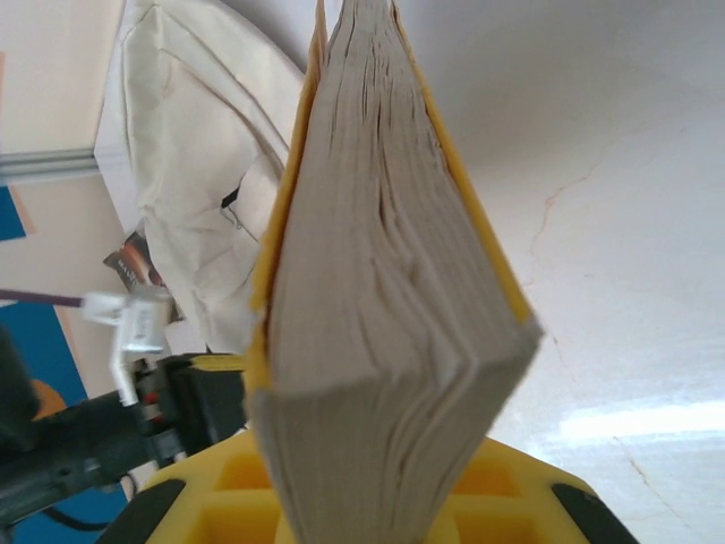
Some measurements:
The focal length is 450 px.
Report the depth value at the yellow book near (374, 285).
~5.8 centimeters
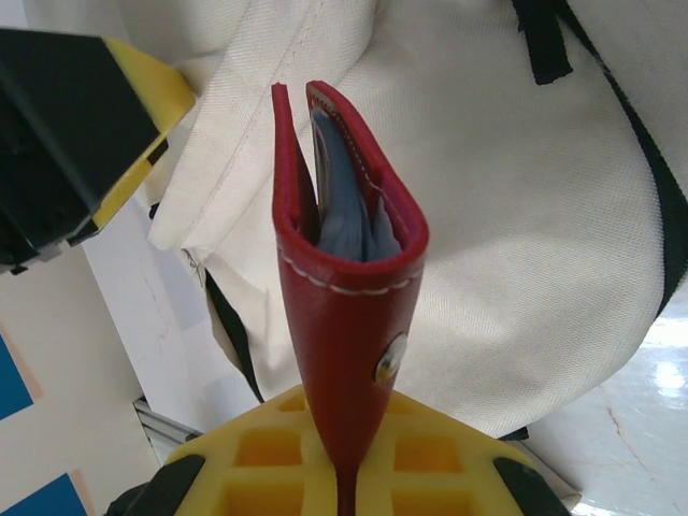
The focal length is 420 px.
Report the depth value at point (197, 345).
~47.1 centimeters
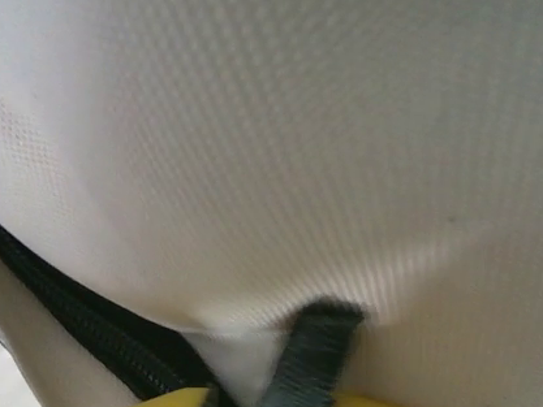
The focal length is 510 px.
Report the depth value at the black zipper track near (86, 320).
~10.0 centimeters
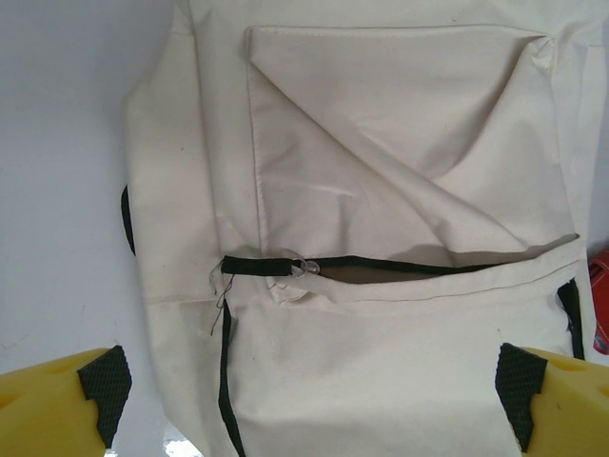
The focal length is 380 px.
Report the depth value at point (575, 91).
~28.6 centimeters
